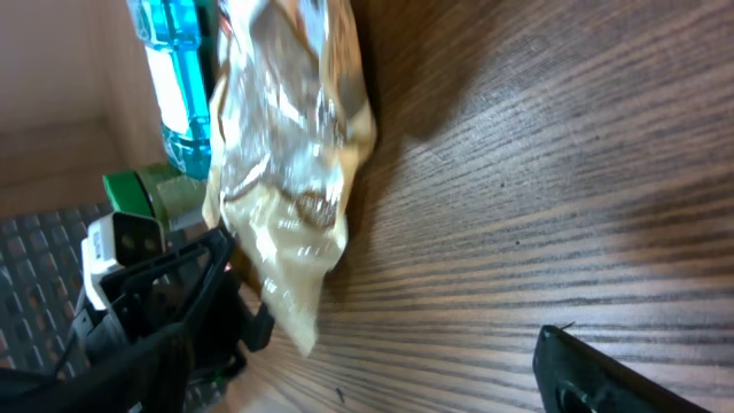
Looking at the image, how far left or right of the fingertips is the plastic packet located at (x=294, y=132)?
My estimate is 3.1 centimeters left.
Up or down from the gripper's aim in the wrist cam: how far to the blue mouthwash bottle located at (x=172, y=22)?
Shift 8.0 centimeters up to line up.
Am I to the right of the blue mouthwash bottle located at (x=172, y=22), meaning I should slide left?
Yes.
